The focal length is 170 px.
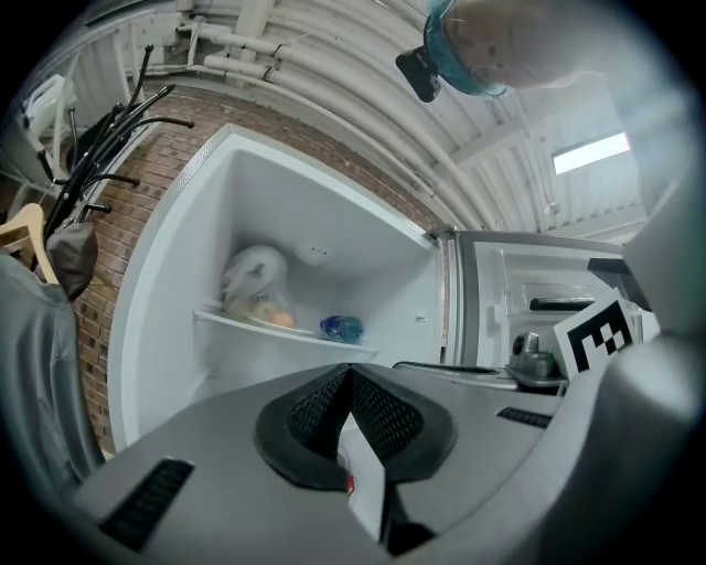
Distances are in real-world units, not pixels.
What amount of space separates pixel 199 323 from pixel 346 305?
17.99 inches

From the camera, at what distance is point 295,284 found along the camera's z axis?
0.58m

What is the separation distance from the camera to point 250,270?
353mm

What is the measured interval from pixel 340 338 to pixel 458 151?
72.18 inches

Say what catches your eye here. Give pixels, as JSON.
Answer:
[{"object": "plate", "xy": [265, 323]}]

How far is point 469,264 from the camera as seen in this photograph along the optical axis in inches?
11.19

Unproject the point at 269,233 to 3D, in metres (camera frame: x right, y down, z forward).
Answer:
(-0.191, -0.108, 0.355)

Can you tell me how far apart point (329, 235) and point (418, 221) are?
136.0 centimetres

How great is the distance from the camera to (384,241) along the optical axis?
33.9cm

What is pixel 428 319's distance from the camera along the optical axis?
0.33 meters

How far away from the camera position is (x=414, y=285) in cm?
38.3

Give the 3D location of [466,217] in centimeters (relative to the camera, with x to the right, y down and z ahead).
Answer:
(134.8, -74.0, 168.9)

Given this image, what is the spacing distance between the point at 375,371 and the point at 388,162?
1.54m

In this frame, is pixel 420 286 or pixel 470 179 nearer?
pixel 420 286

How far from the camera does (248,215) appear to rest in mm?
297

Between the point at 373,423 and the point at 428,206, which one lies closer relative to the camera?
the point at 373,423

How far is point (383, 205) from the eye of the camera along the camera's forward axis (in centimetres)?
28.8

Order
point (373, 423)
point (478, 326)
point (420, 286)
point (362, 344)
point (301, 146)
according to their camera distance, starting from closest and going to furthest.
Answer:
point (373, 423), point (478, 326), point (420, 286), point (362, 344), point (301, 146)
